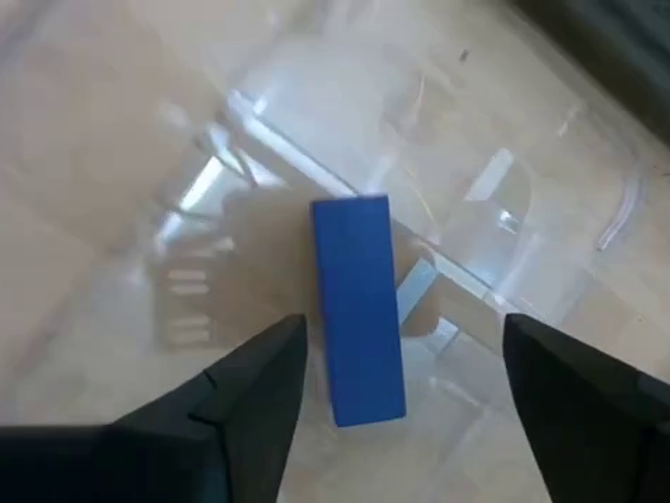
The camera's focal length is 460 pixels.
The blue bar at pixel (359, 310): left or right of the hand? Left, I think.
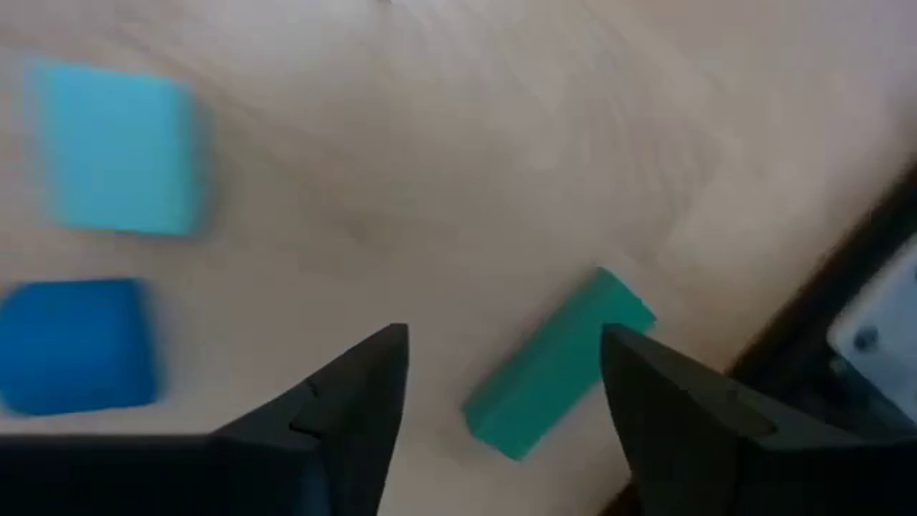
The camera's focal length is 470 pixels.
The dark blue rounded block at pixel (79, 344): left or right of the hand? Left, I think.
